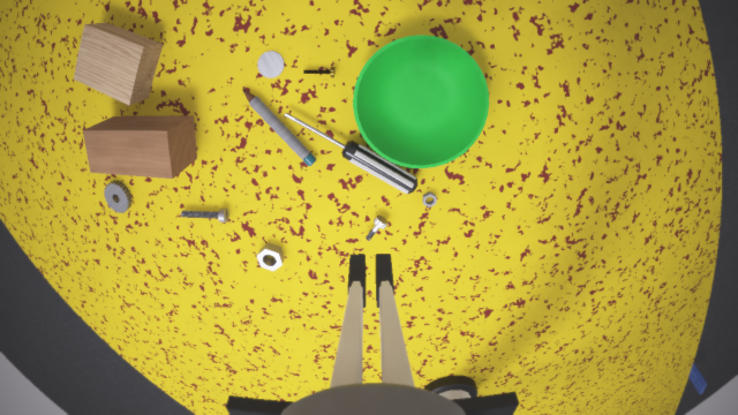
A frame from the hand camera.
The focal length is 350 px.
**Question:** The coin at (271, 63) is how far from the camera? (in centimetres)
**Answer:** 28.4 cm

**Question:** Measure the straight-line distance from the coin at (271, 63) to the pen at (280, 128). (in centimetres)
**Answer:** 6.0 cm

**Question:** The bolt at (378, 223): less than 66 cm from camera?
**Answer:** yes

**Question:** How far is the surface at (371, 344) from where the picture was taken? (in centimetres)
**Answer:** 44.8 cm

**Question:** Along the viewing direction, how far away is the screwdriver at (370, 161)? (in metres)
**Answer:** 0.309 m

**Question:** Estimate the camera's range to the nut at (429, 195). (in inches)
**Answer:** 13.2 in

